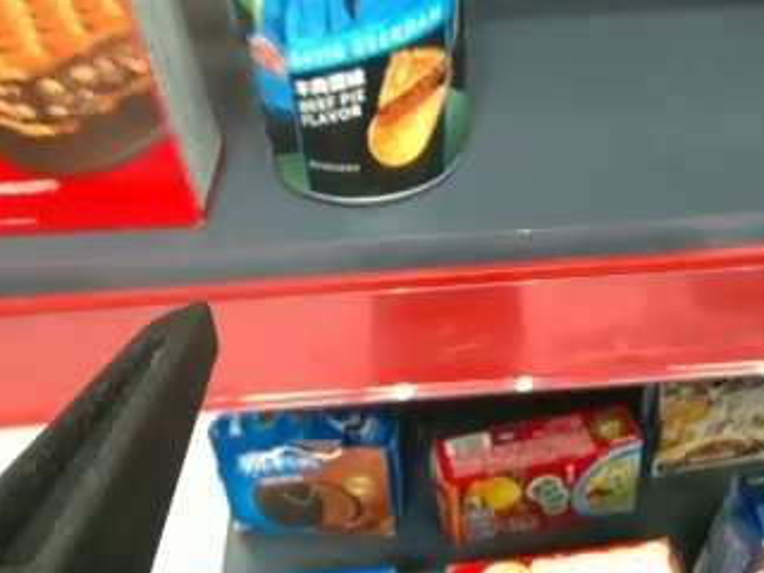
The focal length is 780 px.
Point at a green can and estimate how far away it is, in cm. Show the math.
Location: (361, 63)
Opposite edges: (254, 72), (464, 72)
Apparent span = 464 - 254 = 210 px
Actual span: about 6.1 cm
Distance = focal length * actual span / apparent span = 780 * 6.1 / 210 = 22.7 cm
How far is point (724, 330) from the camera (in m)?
0.243
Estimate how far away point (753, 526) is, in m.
0.455
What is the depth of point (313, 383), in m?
0.244
